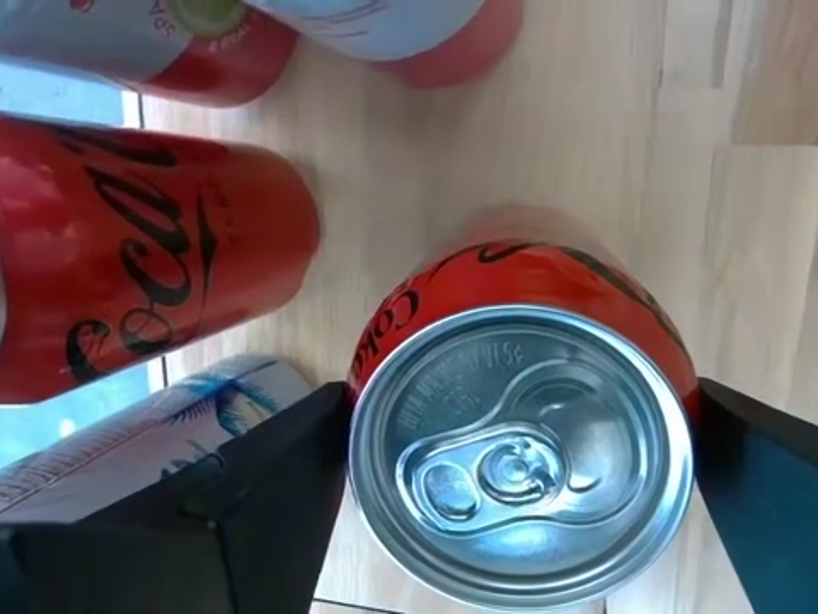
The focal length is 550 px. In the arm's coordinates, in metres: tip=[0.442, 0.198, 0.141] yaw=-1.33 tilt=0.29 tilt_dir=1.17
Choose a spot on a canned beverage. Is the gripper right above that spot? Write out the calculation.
Canned beverage: pixel (524, 377)
Spot straight below the gripper: (520, 408)
Offset right in the picture: about 0.003 m
Offset up in the picture: about 0.014 m
Picture right, in the arm's axes = (cos(yaw), sin(yaw)) = (cos(-1.33), sin(-1.33)) = (0.238, -0.971)
Picture up, in the arm's axes = (-sin(yaw), cos(yaw)) = (0.971, 0.238)
Move = offset right * picture right + offset up * picture up = 0.003 * (0.238, -0.971) + 0.014 * (0.971, 0.238) = (0.014, 0.000) m
New position = tip + move = (0.442, 0.198) + (0.014, 0.000) = (0.456, 0.198) m
Distance to move = sqrt(0.014^2 + 0.000^2) = 0.014 m
Lined up (within 0.02 m)? 0.014 < 0.02, so yes
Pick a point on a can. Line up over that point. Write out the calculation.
Can: pixel (198, 52)
Spot straight below the gripper: (520, 408)
Offset right in the picture: about -0.095 m
Offset up in the picture: about 0.082 m
Picture right, in the arm's axes = (cos(yaw), sin(yaw)) = (cos(-1.33), sin(-1.33)) = (0.238, -0.971)
Picture up, in the arm's axes = (-sin(yaw), cos(yaw)) = (0.971, 0.238)
Move = offset right * picture right + offset up * picture up = -0.095 * (0.238, -0.971) + 0.082 * (0.971, 0.238) = (0.057, 0.112) m
New position = tip + move = (0.442, 0.198) + (0.057, 0.112) = (0.499, 0.310) m
Distance to move = sqrt(0.057^2 + 0.112^2) = 0.126 m
Lined up before the move (within 0.02 m)? 0.126 >= 0.02, so no
